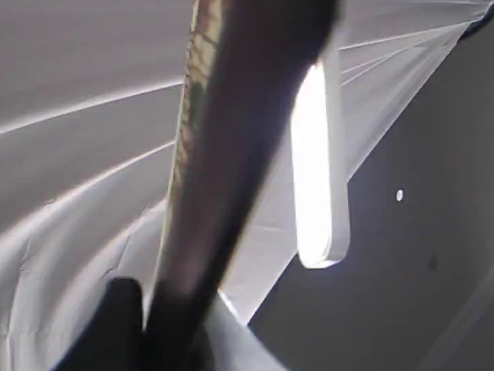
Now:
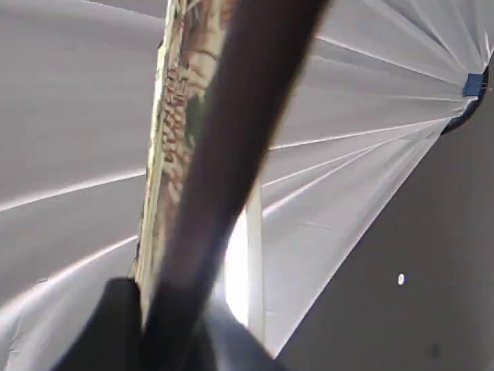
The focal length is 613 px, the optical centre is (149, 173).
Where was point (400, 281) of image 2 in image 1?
[398, 197]
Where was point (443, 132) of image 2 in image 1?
[461, 38]
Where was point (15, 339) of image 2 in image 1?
[25, 259]
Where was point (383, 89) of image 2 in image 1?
out of view
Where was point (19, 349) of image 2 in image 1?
[29, 269]
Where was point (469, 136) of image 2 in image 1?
[477, 48]
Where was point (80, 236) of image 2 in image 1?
[87, 155]
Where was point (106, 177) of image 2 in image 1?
[112, 95]
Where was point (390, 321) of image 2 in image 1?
[390, 236]
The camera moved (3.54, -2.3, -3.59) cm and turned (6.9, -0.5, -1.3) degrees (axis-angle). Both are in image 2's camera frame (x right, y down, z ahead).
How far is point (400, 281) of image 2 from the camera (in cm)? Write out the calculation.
Same point in image 1: (398, 197)
Lens distortion: small
With the camera's turn undone = (398, 197) rotated by (-6.9, 0.5, 1.3) degrees = (406, 278)
Parallax in x = 406 - 400 = 6 px, too small to triangulate
Depth by eye: about 346.1 cm
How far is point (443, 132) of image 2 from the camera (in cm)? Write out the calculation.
Same point in image 1: (461, 38)
Lens distortion: small
With the camera's turn undone = (461, 38) rotated by (-6.9, 0.5, 1.3) degrees = (464, 120)
Parallax in x = 464 - 443 = 21 px
Pixels from centre = 464 - 149 = 315 px
Depth = (focal length * move right - pixels from centre * move ahead) / parallax = (613 * 3.54 - 315 * (-3.59)) / 21 = (2170.02 - (-1130.85)) / 21 = 3300.87 / 21 = 157.2 cm
